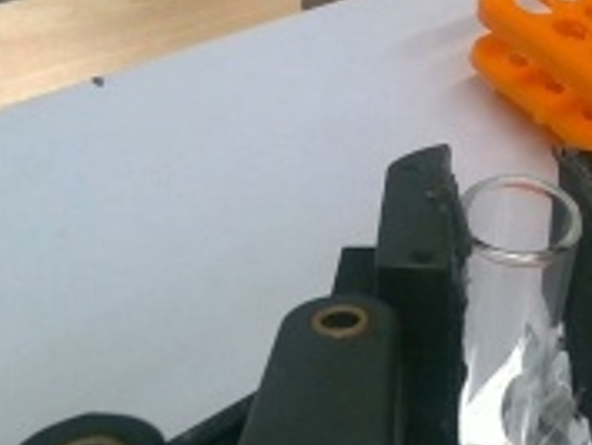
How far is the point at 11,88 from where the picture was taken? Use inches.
13.5 inches.
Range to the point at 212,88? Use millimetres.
320 millimetres.
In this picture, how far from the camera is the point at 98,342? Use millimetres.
236 millimetres.
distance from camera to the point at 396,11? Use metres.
0.370 metres.
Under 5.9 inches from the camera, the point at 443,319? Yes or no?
Yes.
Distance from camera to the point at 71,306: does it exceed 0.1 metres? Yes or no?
Yes.
